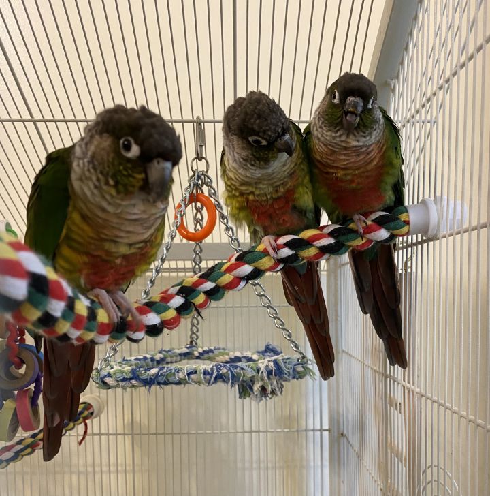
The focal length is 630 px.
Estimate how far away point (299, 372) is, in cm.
60.9
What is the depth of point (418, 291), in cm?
50.2
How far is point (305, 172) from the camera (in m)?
0.547
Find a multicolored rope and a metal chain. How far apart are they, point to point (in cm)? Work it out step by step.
Multicolored rope: at (222, 369), depth ≈ 59.9 cm
Metal chain: at (197, 259), depth ≈ 63.0 cm
Offset across the image ≈ 10.8 cm
Depth offset = 63.0 - 59.9 = 3.1 cm
Distance = sqrt(offset across the image^2 + depth offset^2) = sqrt(10.8^2 + 3.1^2) = 11.2 cm
